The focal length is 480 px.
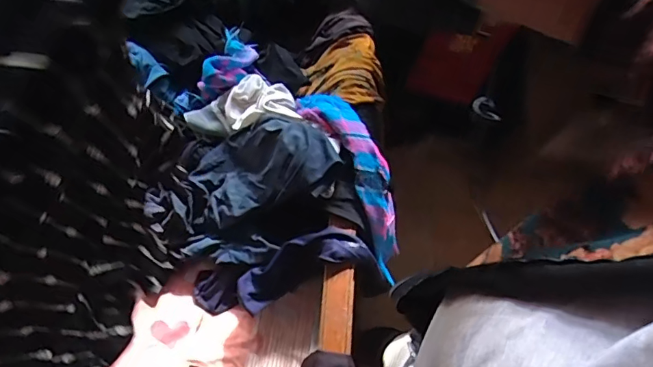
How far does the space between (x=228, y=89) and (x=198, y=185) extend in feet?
0.618

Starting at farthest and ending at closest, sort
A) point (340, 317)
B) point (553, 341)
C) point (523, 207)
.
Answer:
1. point (523, 207)
2. point (340, 317)
3. point (553, 341)

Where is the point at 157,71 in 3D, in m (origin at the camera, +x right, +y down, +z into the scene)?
(-0.338, -0.223, 0.962)

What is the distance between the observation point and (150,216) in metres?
0.832

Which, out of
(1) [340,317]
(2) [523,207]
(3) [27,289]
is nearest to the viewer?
(3) [27,289]

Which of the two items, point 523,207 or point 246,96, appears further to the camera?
point 523,207

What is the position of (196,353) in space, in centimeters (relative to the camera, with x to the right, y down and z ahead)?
(-21.9, 28.7, 81.6)

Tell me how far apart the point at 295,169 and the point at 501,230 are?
3.609ft

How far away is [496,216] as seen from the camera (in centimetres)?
162.2

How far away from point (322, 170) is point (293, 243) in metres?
0.124

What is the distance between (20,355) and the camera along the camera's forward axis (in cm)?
42.7

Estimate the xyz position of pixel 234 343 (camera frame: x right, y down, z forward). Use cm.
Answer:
(-15.6, 27.0, 81.7)

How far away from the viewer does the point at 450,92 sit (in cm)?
124.2

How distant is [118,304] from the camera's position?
604 mm

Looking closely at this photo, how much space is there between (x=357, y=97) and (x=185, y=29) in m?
0.392

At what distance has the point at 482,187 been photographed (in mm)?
1555

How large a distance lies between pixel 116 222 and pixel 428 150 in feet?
3.738

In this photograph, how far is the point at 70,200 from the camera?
42.8 cm

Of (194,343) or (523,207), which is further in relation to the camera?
(523,207)

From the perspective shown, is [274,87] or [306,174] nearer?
[306,174]

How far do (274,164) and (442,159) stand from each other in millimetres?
879

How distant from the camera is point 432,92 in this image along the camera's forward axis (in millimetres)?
1260

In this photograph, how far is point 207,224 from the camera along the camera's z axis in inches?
32.80
